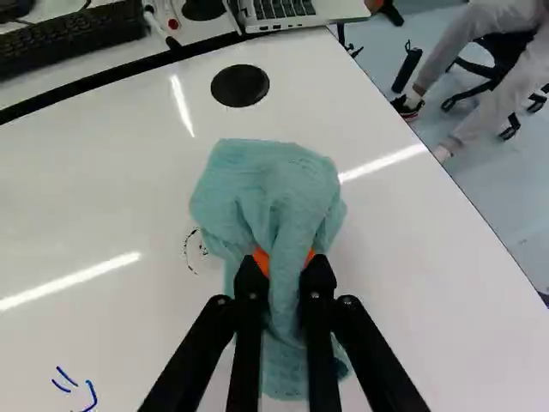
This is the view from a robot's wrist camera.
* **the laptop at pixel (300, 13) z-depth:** 350mm.
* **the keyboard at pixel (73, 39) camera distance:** 319mm.
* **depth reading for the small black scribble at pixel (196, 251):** 231mm.
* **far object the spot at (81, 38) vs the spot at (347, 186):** The spot at (81, 38).
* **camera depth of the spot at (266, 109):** 301mm.
